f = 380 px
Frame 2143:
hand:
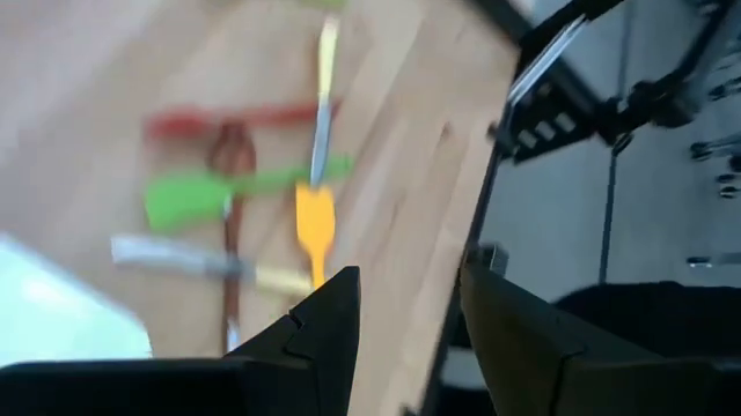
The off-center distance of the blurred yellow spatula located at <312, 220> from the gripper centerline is 68 millimeters left.
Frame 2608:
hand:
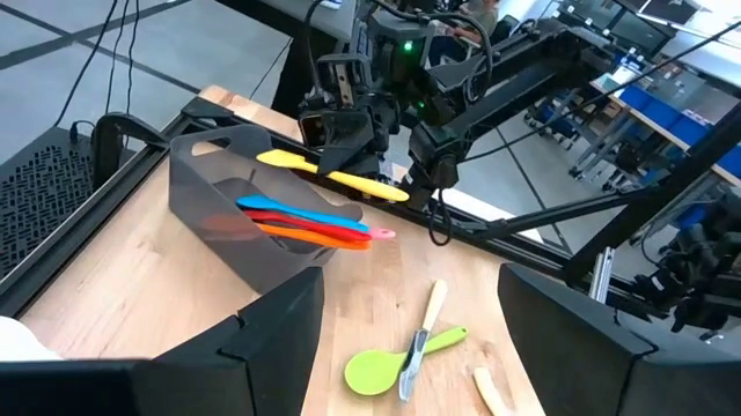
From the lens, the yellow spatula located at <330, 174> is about 375 millimeters away.
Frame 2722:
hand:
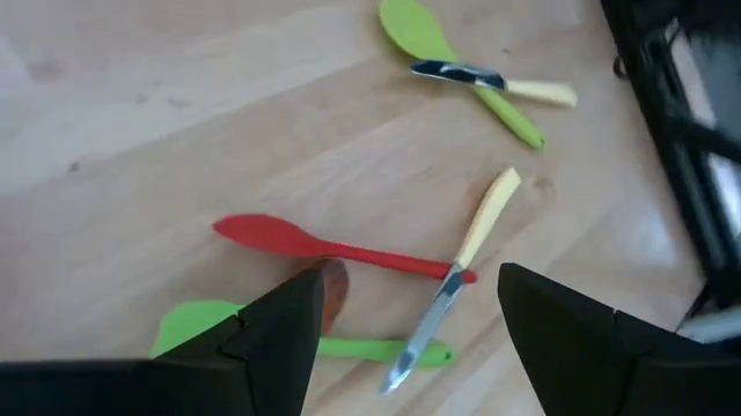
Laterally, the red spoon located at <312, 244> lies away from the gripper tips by 49 millimeters left.
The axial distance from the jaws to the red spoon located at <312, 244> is 122 millimeters.
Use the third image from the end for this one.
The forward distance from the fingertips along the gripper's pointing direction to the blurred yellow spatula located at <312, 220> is 238 millimeters.
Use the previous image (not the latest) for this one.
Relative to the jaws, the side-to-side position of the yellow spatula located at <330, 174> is 54 millimeters left.
